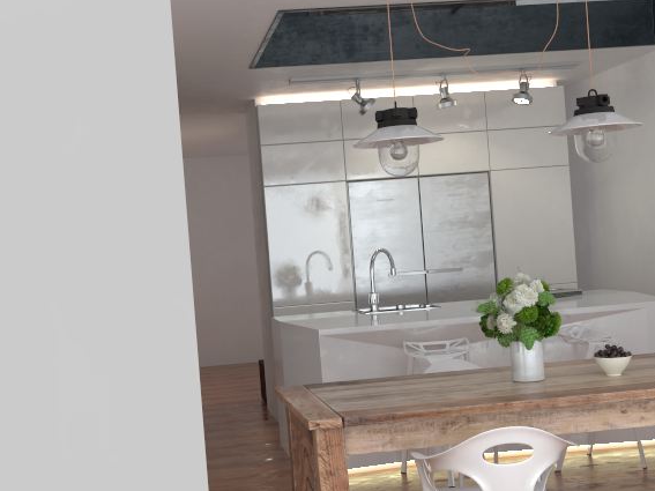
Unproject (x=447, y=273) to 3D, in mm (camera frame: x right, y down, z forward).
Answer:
(921, 215, 7975)

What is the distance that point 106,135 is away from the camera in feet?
5.58

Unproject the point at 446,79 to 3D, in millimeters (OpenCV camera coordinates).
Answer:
(876, -1230, 7705)

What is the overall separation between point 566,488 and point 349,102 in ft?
11.7

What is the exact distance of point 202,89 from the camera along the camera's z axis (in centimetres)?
720

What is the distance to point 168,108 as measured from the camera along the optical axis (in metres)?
1.72

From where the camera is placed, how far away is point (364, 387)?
4.37 metres

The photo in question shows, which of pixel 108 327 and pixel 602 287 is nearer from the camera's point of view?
pixel 108 327

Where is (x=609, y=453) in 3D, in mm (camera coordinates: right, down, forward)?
(1655, 1226, 6132)

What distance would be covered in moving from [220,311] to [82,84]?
1064 centimetres

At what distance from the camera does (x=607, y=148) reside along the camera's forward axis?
4269 millimetres

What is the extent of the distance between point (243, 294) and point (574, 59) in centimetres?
599

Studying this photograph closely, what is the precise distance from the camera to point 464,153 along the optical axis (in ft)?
26.2

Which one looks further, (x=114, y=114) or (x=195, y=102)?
(x=195, y=102)

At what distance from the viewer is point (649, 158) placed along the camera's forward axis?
24.3ft

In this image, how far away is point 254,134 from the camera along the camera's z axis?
316 inches

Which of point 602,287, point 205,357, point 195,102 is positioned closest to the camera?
point 195,102

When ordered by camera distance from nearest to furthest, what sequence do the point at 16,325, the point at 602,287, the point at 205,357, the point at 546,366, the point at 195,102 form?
1. the point at 16,325
2. the point at 546,366
3. the point at 195,102
4. the point at 602,287
5. the point at 205,357

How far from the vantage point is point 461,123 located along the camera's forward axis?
7.99 metres

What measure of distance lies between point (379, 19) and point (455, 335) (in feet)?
6.91

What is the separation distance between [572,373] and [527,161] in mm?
3927

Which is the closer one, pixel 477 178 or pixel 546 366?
pixel 546 366

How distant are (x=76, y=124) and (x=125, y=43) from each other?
158 millimetres
